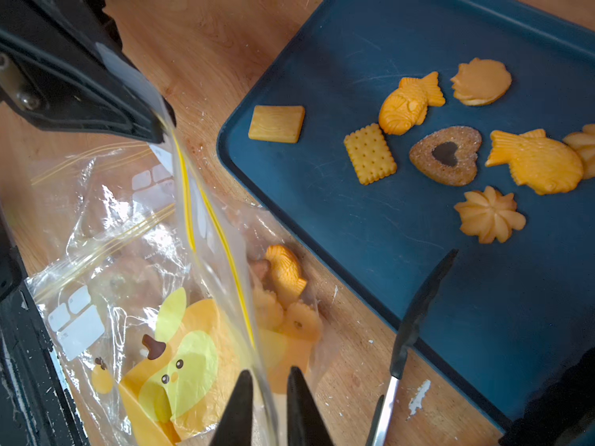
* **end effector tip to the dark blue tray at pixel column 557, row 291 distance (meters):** 0.235
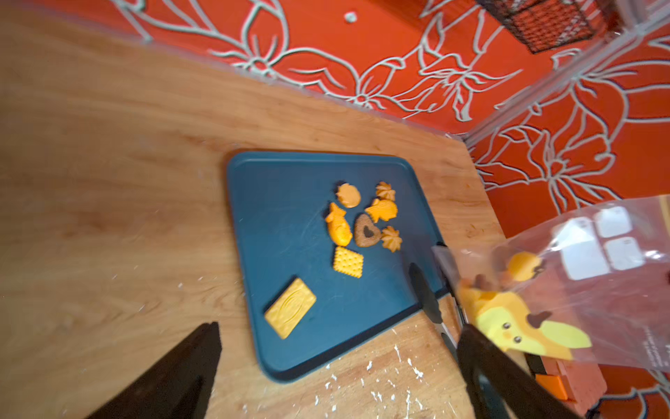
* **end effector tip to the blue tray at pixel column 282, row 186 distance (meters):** 0.270
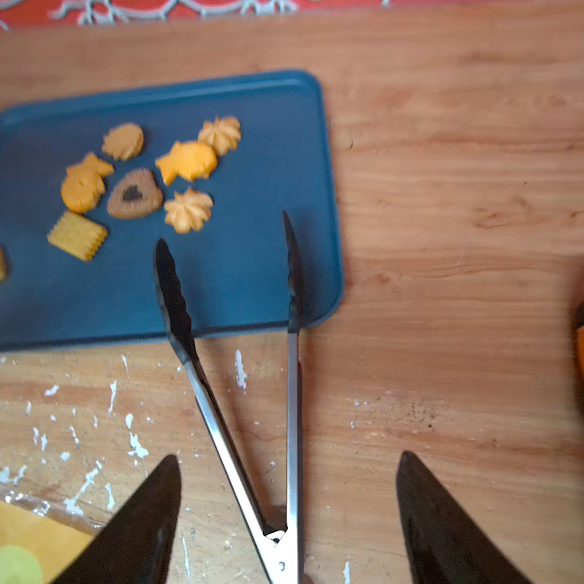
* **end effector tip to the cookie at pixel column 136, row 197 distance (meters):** 0.287
